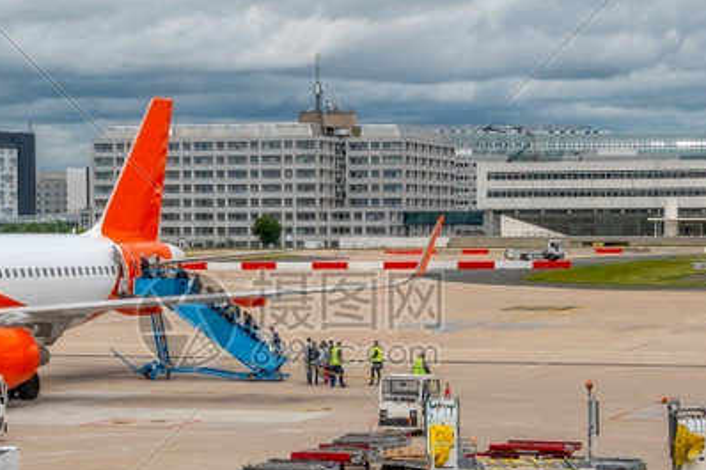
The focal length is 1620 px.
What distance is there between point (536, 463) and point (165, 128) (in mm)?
39756

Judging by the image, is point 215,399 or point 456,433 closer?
point 456,433

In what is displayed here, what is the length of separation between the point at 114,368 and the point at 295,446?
82.6ft

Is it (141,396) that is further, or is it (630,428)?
(141,396)

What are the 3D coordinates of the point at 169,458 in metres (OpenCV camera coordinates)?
(-4.52, 5.51, 39.49)

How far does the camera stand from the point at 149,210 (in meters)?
66.6

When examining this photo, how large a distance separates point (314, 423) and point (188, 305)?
46.0 feet

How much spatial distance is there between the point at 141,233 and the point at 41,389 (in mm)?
11077

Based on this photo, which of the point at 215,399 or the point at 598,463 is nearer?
the point at 598,463

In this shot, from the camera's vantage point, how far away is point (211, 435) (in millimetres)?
44183

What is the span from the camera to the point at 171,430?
45.2 m

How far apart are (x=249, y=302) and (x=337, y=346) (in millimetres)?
3903

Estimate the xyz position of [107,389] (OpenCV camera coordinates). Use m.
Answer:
(-8.74, 5.49, 57.05)

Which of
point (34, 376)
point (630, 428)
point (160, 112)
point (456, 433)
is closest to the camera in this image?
point (456, 433)

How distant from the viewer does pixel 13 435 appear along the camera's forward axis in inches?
1739

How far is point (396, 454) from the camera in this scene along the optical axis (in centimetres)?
3751

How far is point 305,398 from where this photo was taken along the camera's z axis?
54.5m

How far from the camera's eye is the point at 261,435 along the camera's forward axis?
44206 mm

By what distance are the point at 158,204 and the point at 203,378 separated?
953 centimetres

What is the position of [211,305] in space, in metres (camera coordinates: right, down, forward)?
(-5.26, 2.65, 60.13)

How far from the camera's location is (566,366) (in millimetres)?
65202

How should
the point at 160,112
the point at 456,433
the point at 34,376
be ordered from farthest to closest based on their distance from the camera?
the point at 160,112 > the point at 34,376 > the point at 456,433

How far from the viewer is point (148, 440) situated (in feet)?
141
